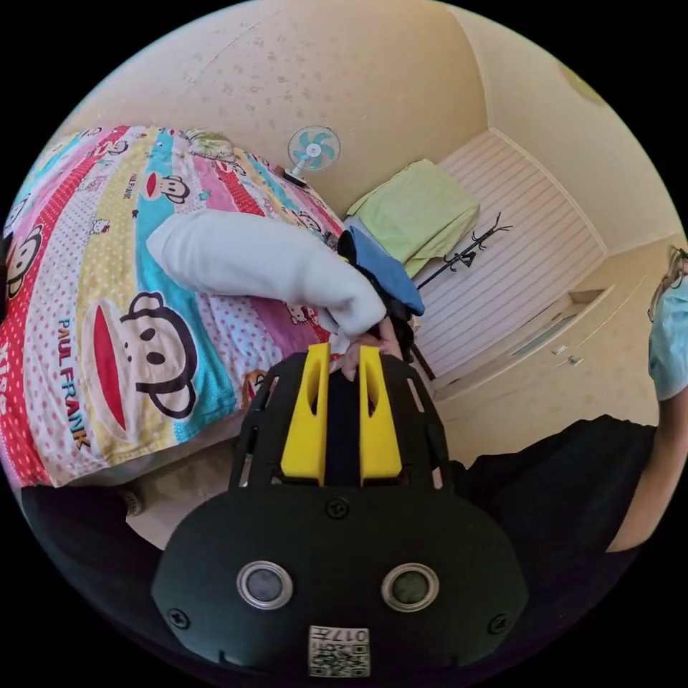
Q: For this image, is the spot at pixel x=170, y=365 less than 0.4 m away from the camera?
A: Yes.
Q: is the spot at pixel x=344, y=449 more distant from the lens than the spot at pixel x=466, y=344
A: No.
Q: What depth does the camera see the spot at pixel x=431, y=298 at?
A: 2.36 m.
Q: what depth is the spot at pixel x=393, y=180 at
A: 1.80 m.
Q: Distance of the spot at pixel x=279, y=338 relative to the spot at pixel x=431, y=298?
A: 2.41 m.
Q: depth from camera for the spot at pixel x=403, y=232
A: 1.90 m.
Q: How far from the camera would you say the spot at pixel x=279, y=338 is?
A: 0.36 m.
